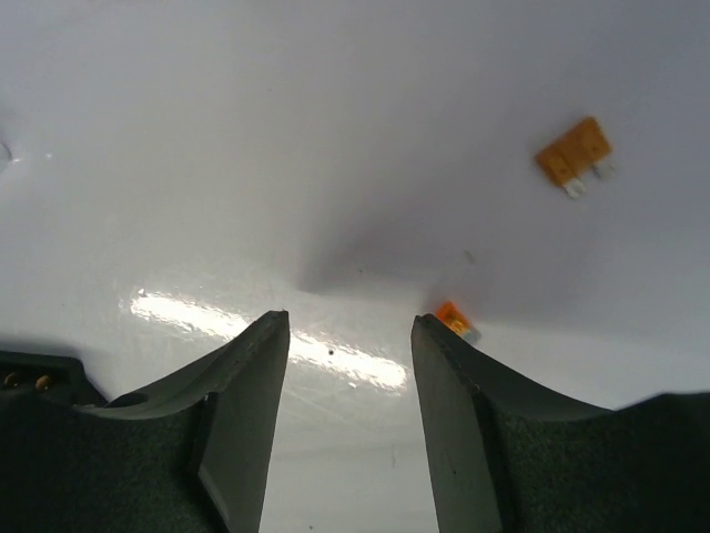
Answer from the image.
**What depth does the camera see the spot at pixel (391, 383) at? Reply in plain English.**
Close to 17.0 centimeters.

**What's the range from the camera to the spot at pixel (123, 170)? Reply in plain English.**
Approximately 15.7 centimeters.

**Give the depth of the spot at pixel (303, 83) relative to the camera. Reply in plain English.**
13.7 centimeters from the camera.

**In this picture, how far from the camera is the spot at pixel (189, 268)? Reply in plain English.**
Close to 16.7 centimeters.

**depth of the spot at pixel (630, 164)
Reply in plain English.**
13.0 centimeters, roughly.

